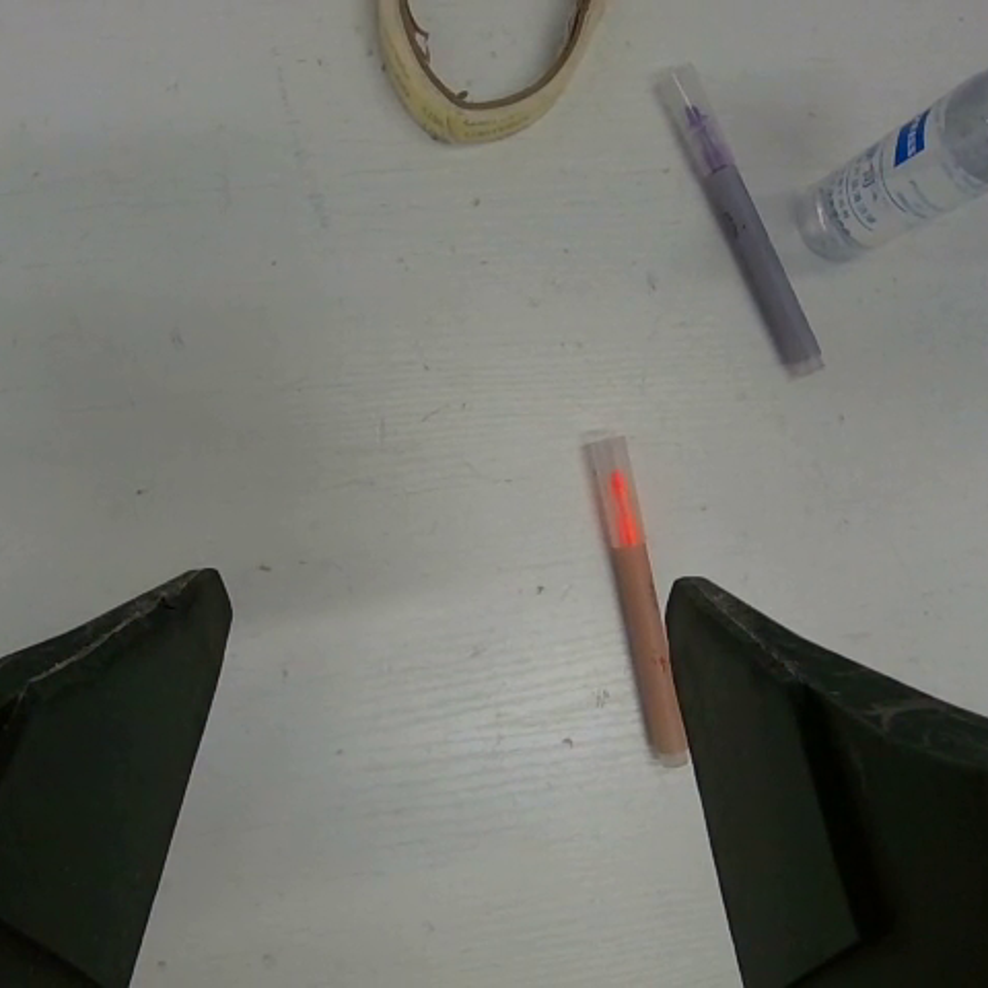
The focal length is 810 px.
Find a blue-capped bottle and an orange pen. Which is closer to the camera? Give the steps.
Blue-capped bottle: pixel (984, 134), depth ≈ 22.0 cm
Orange pen: pixel (608, 453), depth ≈ 28.7 cm
Comparison: 22.0 < 28.7
Answer: blue-capped bottle
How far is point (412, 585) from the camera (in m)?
0.279
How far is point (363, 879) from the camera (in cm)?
27.5
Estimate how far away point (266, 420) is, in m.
0.272
